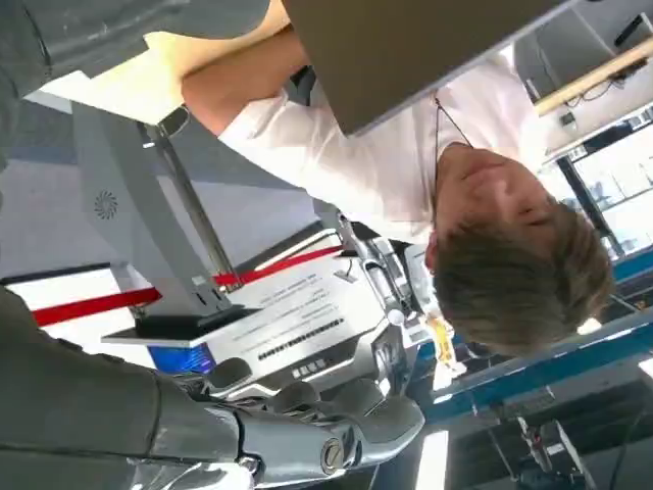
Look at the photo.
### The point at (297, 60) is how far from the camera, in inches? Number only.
22.2

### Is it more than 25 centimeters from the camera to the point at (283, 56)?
Yes.

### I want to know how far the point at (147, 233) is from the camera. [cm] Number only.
153.7

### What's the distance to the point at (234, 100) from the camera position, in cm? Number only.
55.2

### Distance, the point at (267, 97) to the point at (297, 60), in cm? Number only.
5.9

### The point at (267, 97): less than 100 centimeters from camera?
Yes.

